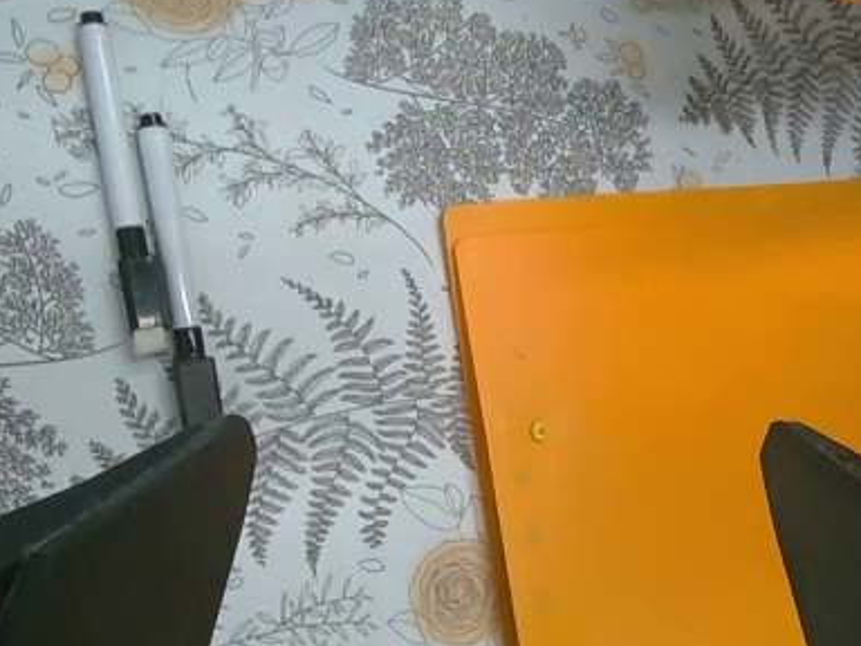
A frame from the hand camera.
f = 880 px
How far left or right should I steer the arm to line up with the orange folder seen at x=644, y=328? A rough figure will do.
5 centimetres right
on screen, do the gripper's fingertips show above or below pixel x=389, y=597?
above
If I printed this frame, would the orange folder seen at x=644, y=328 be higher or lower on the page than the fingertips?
higher
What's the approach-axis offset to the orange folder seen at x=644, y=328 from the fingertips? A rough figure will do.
roughly 15 centimetres
